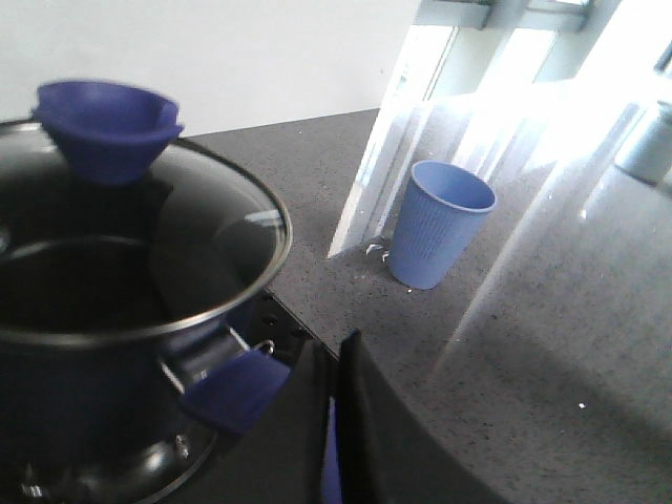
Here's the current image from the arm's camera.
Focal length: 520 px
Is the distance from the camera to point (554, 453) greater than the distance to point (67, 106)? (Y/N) Y.
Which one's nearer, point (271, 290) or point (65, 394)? Point (65, 394).
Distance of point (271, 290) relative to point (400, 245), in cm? 12.7cm.
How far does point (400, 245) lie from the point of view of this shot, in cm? 48.3cm.
